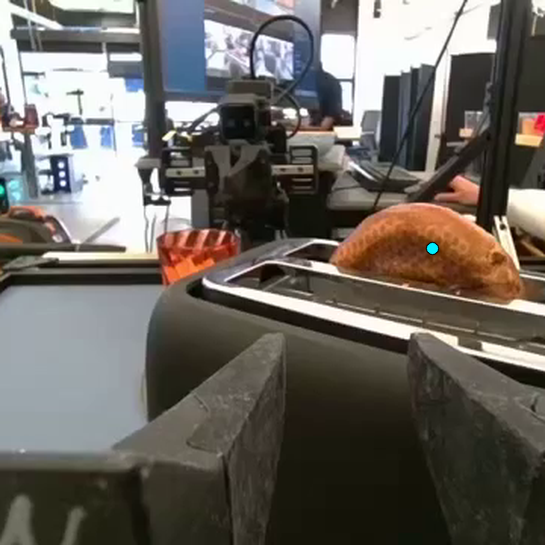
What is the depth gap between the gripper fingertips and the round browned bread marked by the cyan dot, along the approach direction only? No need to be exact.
about 11cm

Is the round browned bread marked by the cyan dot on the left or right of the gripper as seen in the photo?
right

